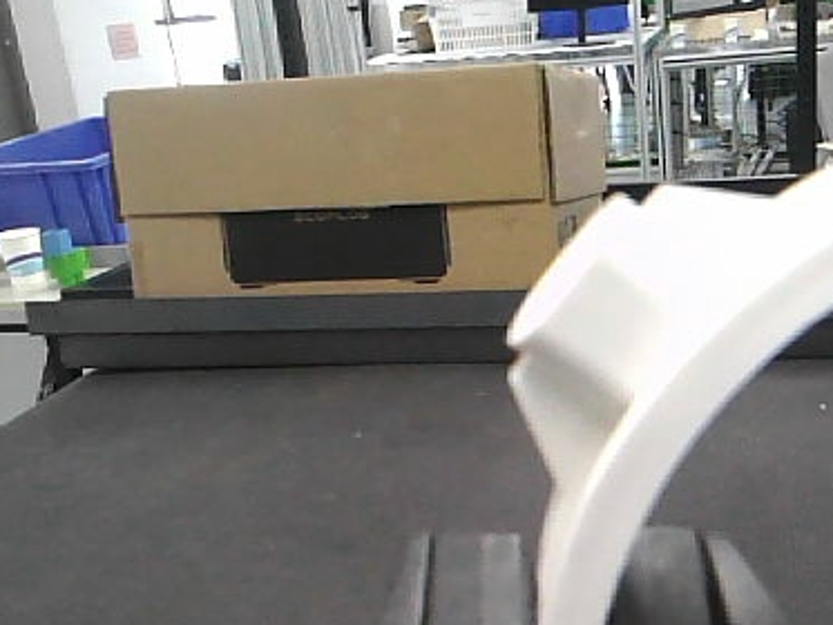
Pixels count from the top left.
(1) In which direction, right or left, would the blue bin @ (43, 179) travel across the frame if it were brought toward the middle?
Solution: right
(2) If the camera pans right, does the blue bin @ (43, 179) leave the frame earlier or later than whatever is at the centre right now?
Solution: earlier
